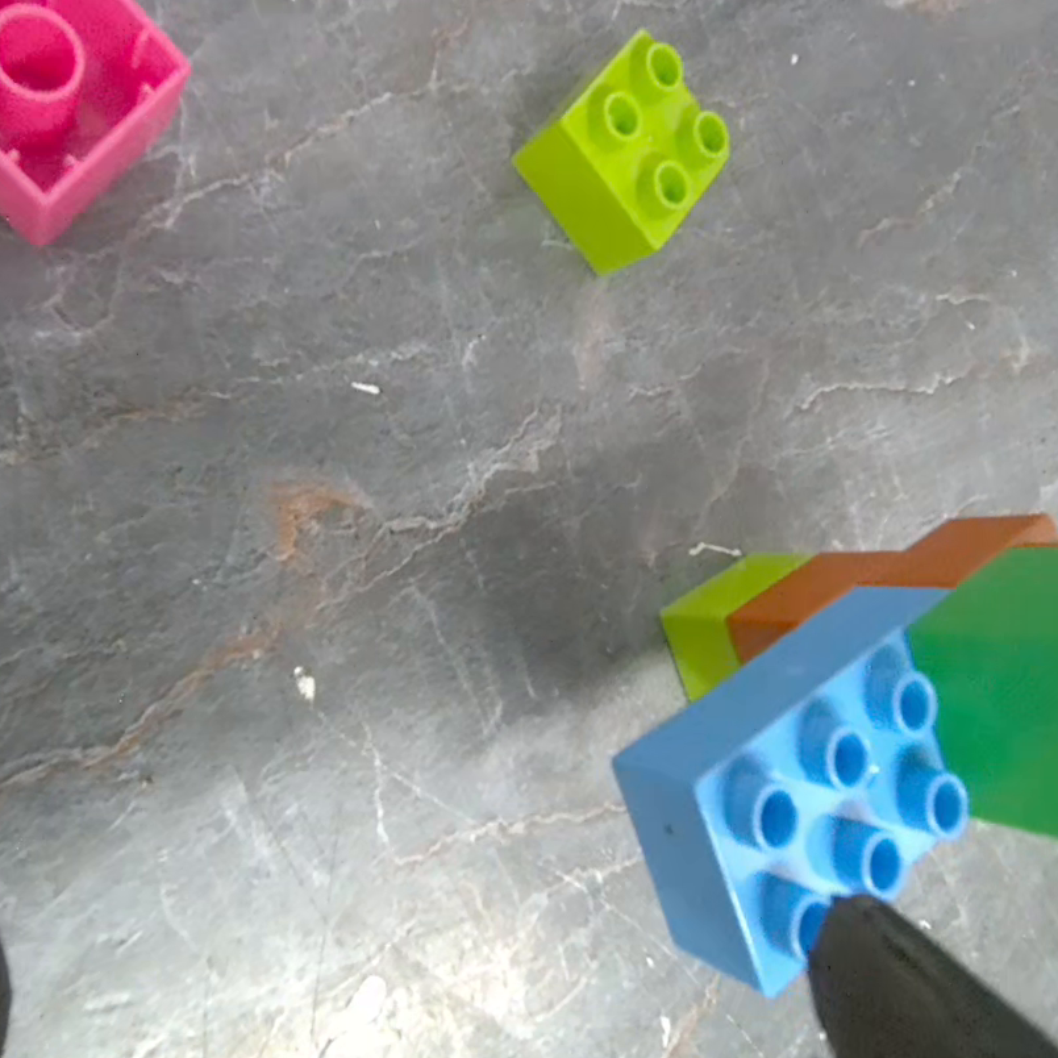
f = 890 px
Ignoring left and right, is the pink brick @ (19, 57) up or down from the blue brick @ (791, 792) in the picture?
up
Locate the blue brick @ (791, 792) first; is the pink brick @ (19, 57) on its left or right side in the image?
left
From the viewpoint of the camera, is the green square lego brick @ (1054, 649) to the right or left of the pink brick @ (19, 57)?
right
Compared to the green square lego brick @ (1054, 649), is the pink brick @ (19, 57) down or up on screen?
up
